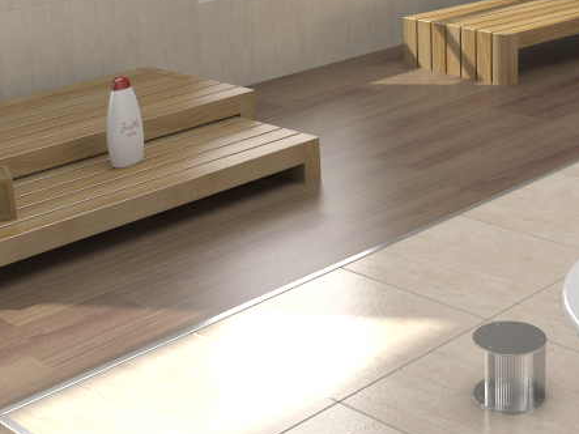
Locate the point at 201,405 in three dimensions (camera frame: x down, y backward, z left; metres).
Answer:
(0.39, -2.46, 0.18)

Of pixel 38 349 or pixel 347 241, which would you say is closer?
pixel 38 349

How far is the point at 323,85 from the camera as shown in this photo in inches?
195

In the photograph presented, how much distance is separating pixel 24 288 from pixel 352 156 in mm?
1340

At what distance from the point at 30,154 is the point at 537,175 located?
5.19ft

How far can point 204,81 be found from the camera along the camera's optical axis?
419cm

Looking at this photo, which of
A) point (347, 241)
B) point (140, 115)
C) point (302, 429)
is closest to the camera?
point (302, 429)

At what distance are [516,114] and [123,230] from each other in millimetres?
1698

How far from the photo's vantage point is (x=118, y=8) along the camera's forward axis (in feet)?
14.7

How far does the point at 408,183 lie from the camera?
3694 millimetres

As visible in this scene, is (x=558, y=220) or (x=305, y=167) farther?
(x=305, y=167)

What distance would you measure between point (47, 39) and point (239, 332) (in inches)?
76.5

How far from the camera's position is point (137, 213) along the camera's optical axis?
331 centimetres

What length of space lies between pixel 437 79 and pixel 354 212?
1645mm

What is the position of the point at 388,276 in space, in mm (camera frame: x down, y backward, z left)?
(153, -3022, -258)

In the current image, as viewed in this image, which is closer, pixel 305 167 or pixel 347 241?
pixel 347 241

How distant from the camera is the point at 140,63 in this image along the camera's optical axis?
4.60 metres

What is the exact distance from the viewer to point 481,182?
3667 millimetres

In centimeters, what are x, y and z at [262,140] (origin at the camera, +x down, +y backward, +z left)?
(-25, -374, 9)

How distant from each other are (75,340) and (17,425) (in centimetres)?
38

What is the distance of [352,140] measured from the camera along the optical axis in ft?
13.7

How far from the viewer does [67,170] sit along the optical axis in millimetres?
3553

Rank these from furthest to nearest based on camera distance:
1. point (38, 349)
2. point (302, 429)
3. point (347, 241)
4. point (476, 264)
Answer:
1. point (347, 241)
2. point (476, 264)
3. point (38, 349)
4. point (302, 429)
